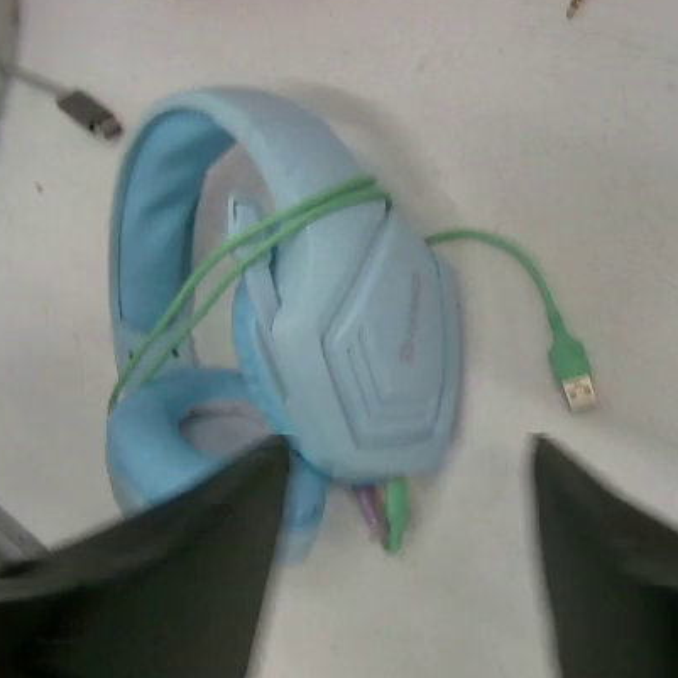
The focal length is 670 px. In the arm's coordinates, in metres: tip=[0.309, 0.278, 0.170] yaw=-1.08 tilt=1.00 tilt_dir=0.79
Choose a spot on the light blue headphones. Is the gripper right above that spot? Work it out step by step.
Light blue headphones: pixel (345, 318)
Spot straight below the gripper: (569, 432)
Error right in the picture ≈ -0.065 m
Error up in the picture ≈ 0.042 m
Picture right, in the arm's axes = (cos(yaw), sin(yaw)) = (cos(-1.08), sin(-1.08)) = (0.471, -0.882)
Picture up, in the arm's axes = (-sin(yaw), cos(yaw)) = (0.882, 0.471)
Move = error right × picture right + error up × picture up = -0.065 × (0.471, -0.882) + 0.042 × (0.882, 0.471) = (0.006, 0.077) m
Target = tip + move = (0.309, 0.278) + (0.006, 0.077) = (0.315, 0.355) m
Length of the move = √(0.006² + 0.077²) = 0.077 m
Lined up (within 0.02 m)? 0.077 ≥ 0.02, so no
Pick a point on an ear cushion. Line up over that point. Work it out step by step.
Ear cushion: pixel (154, 462)
Spot straight below the gripper: (569, 432)
Error right in the picture ≈ -0.135 m
Error up in the picture ≈ -0.012 m
Picture right, in the arm's axes = (cos(yaw), sin(yaw)) = (cos(-1.08), sin(-1.08)) = (0.471, -0.882)
Picture up, in the arm's axes = (-sin(yaw), cos(yaw)) = (0.882, 0.471)
Move = error right × picture right + error up × picture up = -0.135 × (0.471, -0.882) + (-0.012) × (0.882, 0.471) = (-0.074, 0.113) m
Target = tip + move = (0.309, 0.278) + (-0.074, 0.113) = (0.235, 0.391) m
Length of the move = √((-0.074)² + 0.113²) = 0.135 m
Lined up before the move (within 0.02 m)? 0.135 ≥ 0.02, so no
